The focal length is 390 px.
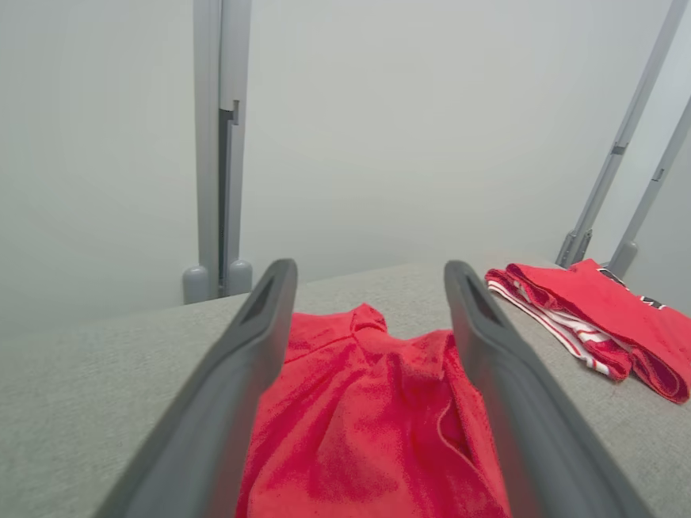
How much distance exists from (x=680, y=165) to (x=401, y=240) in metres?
0.759

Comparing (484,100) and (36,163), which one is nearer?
(36,163)

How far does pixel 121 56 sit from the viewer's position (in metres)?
0.463

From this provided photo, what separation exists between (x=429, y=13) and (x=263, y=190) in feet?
1.255

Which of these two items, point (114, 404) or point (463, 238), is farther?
point (463, 238)

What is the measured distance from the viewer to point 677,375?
0.320 meters

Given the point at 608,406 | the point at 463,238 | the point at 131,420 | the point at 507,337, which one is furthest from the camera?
the point at 463,238

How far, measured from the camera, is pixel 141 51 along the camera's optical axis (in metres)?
0.468

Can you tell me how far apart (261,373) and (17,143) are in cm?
55.0

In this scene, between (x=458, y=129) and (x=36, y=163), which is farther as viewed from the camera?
(x=458, y=129)

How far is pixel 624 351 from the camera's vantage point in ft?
1.154

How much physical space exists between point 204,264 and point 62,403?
1.328ft

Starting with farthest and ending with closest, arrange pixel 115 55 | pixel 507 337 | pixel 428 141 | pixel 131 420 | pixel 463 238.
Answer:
pixel 463 238 > pixel 428 141 > pixel 115 55 > pixel 131 420 > pixel 507 337

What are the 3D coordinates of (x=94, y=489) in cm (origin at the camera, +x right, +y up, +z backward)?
(-12.7, -11.7, -20.6)

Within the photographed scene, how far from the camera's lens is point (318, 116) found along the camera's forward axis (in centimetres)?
59.8

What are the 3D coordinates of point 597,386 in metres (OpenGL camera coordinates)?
(0.221, -0.113, -0.324)

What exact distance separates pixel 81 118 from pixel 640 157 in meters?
1.168

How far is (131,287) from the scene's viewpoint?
612 millimetres

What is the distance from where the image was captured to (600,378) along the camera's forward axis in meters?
0.334

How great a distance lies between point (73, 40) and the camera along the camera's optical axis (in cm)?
43.8

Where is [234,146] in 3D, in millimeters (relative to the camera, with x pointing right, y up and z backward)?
(-160, 163, -571)

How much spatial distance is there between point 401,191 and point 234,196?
30.6cm

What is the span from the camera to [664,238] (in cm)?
94.5
